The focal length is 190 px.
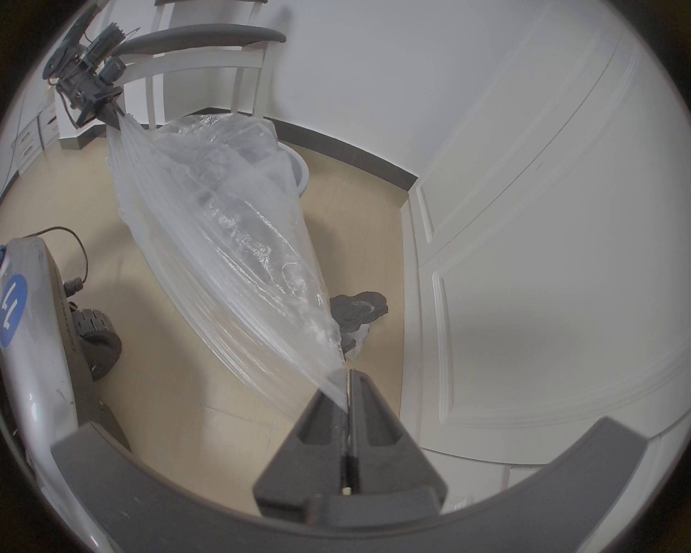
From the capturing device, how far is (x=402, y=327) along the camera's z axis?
473 mm

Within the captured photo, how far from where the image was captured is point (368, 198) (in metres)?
0.729

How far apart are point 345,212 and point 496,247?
477mm

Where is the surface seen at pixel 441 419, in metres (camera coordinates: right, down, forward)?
(0.159, 0.235, 0.240)

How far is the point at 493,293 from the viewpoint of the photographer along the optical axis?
23.9 cm

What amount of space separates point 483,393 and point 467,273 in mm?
205

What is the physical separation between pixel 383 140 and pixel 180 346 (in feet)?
3.260

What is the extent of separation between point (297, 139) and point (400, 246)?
0.701m

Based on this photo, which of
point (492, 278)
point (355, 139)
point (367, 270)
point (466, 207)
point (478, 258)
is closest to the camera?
point (492, 278)

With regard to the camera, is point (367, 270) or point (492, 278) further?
point (367, 270)

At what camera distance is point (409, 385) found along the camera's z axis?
0.365 metres

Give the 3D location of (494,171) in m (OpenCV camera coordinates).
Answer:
(0.304, -0.214, 0.282)

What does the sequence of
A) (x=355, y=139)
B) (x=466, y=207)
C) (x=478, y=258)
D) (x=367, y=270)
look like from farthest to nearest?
(x=355, y=139), (x=367, y=270), (x=466, y=207), (x=478, y=258)

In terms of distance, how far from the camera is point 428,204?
525 mm

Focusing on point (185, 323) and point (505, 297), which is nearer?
point (505, 297)

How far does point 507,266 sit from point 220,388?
20.39 inches

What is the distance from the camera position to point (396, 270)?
0.572 m

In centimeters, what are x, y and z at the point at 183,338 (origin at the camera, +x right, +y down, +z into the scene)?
(-30.8, 11.7, 27.6)

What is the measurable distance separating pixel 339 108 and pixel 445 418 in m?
1.036

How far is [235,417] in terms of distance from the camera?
0.818ft

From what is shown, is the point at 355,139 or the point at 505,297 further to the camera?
the point at 355,139

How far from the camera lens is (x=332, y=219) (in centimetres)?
58.4

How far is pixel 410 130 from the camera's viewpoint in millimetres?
651
